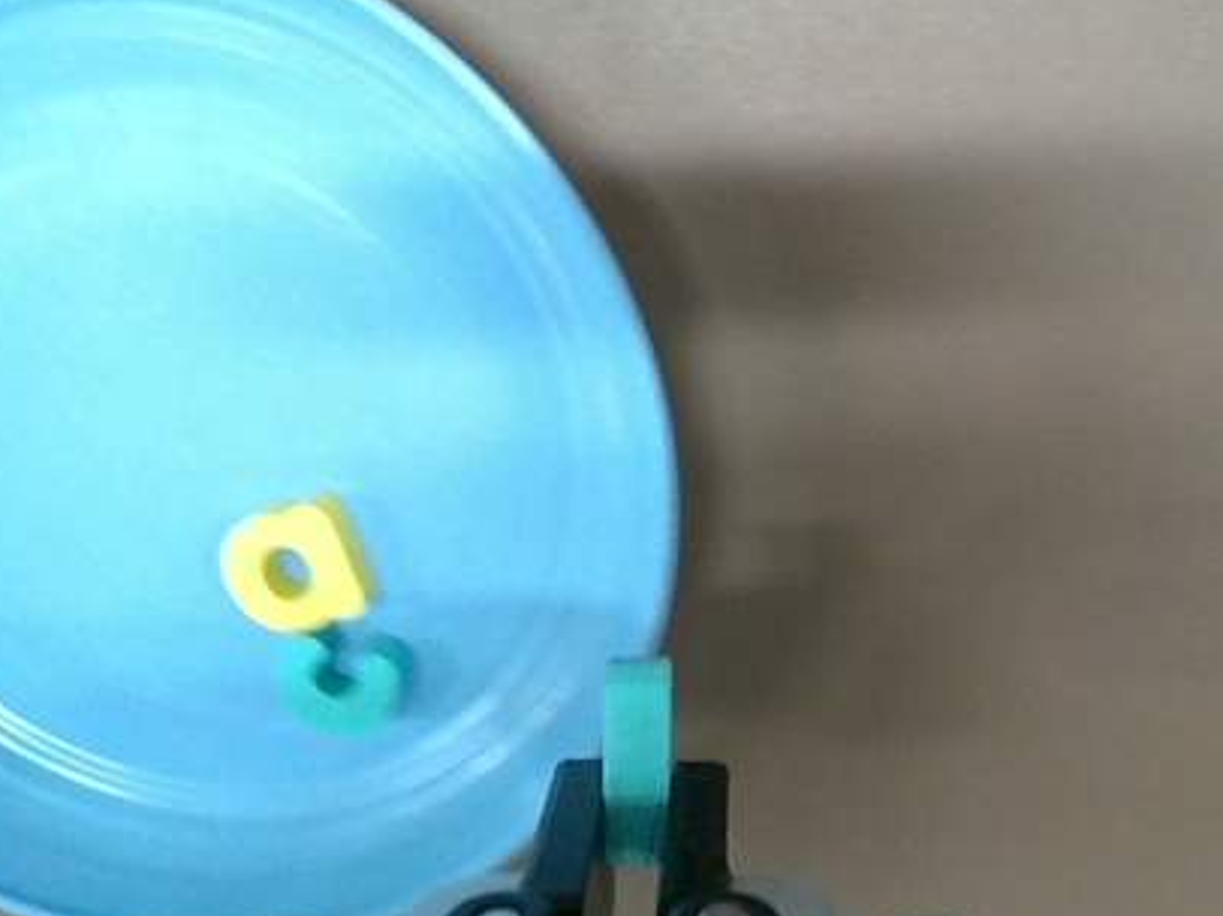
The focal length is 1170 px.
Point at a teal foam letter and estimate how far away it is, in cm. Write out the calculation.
Pixel: (637, 751)
Endpoints: (638, 661), (638, 866)
Span in the image = 866 - 661 = 205 px
True span: about 2.7 cm
Depth = focal length * true span / span in the image = 1170 * 2.7 / 205 = 15.4 cm
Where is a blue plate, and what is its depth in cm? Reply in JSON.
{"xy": [13, 191], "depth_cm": 21.3}
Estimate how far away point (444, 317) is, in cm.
21.5
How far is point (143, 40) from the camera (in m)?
0.20
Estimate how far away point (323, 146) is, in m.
0.21
